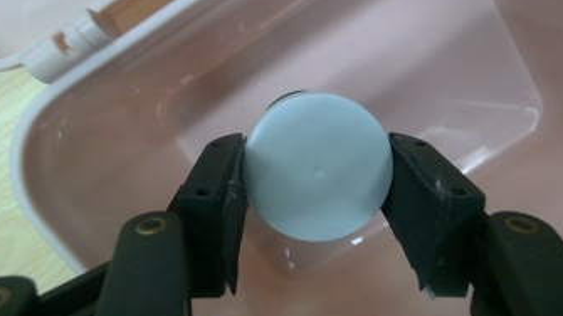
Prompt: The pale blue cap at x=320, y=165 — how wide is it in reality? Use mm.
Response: I'd say 39mm.

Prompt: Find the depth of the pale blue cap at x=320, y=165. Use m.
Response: Around 0.10m.

